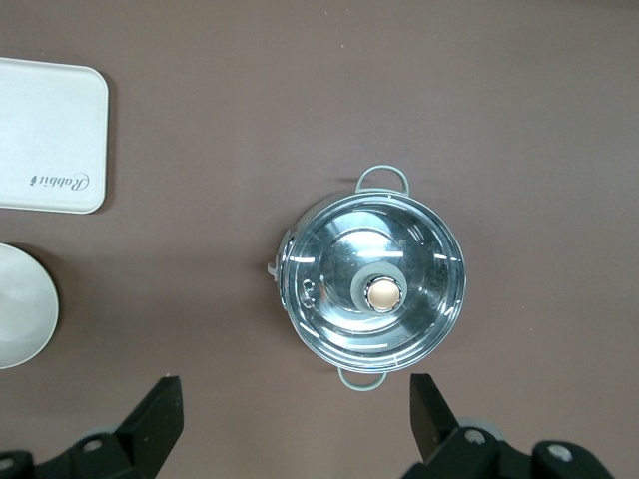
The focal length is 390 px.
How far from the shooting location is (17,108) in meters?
0.58

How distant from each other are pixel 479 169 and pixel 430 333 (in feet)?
0.94

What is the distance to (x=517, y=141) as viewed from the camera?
631 mm

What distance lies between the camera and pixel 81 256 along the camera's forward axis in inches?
23.94

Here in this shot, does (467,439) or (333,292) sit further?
(333,292)

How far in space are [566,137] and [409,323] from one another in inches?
16.05

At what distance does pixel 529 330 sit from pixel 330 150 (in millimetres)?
459

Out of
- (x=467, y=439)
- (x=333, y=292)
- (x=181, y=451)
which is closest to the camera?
(x=467, y=439)

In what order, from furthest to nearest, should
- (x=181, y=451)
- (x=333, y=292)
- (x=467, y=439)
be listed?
(x=181, y=451) → (x=333, y=292) → (x=467, y=439)

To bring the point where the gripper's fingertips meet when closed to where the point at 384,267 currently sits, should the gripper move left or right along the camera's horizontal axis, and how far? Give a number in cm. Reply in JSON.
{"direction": "right", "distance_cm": 8.7}

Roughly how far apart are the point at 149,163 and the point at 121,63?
155 mm

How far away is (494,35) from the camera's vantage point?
61.3 centimetres

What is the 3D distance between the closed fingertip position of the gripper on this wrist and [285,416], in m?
0.55

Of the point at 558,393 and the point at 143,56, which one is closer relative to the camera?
the point at 143,56

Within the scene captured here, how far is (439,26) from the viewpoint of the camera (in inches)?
23.89

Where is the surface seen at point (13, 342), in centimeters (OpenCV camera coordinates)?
(-49.0, 16.2, 60.8)

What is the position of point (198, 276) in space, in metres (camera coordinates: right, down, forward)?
(-0.199, 0.058, 0.622)

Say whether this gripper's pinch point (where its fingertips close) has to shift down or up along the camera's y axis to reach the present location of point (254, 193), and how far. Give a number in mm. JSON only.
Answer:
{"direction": "up", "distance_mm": 136}

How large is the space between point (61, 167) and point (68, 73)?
14.1 cm

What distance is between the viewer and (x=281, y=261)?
1.736 feet

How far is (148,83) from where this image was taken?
590mm

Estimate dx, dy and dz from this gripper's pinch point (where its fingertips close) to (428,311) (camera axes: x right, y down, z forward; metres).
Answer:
(0.166, 0.043, 0.395)

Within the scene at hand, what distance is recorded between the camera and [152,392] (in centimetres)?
13.1

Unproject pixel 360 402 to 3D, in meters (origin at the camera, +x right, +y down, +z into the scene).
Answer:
(0.067, 0.276, 0.657)

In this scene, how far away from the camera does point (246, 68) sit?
596mm

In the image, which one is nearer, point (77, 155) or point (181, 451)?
point (77, 155)

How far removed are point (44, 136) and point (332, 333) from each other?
52.9 centimetres
